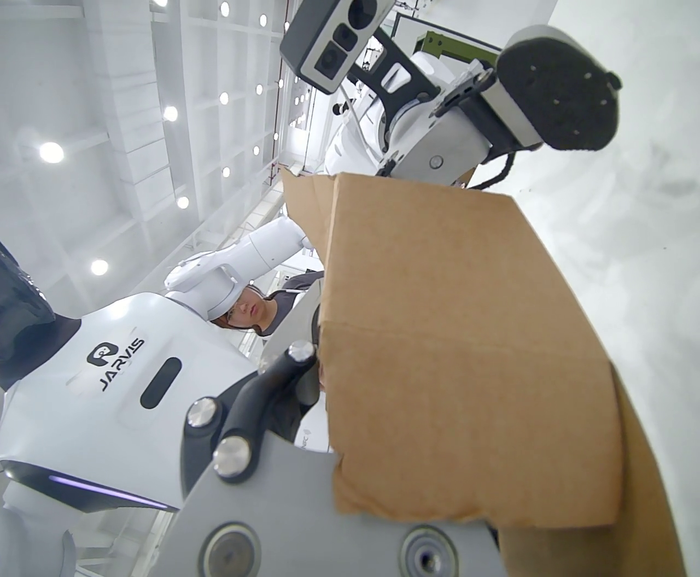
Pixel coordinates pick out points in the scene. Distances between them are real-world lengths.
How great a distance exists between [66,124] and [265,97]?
168.10 inches

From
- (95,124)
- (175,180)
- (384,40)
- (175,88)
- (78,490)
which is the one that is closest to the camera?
(384,40)

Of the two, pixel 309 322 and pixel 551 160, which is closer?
pixel 309 322

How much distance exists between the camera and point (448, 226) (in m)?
0.094

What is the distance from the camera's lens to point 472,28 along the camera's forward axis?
2600mm

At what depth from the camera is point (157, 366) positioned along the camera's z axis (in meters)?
0.332

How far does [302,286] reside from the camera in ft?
3.277

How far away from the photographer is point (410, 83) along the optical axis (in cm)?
19.8

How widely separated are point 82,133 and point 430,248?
202.52 inches

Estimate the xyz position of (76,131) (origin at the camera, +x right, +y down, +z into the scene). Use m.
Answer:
(-3.557, -1.915, 3.165)

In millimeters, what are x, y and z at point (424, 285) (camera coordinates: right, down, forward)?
(24, 3, 76)

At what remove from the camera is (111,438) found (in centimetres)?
27.4

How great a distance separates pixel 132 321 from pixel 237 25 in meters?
6.717

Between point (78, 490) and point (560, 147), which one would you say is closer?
point (560, 147)

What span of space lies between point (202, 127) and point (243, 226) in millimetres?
2291

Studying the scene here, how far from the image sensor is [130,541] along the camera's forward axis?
11.144 ft

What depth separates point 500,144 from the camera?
5.54 inches

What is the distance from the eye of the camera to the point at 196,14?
151.97 inches

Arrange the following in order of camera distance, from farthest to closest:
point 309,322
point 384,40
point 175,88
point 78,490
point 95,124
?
point 175,88, point 95,124, point 78,490, point 384,40, point 309,322

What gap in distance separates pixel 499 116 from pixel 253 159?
7.436m

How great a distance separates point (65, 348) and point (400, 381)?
17.95 inches

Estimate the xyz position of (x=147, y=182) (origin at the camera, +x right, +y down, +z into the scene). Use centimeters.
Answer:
(-325.8, -154.1, 420.2)

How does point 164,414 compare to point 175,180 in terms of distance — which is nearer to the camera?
point 164,414
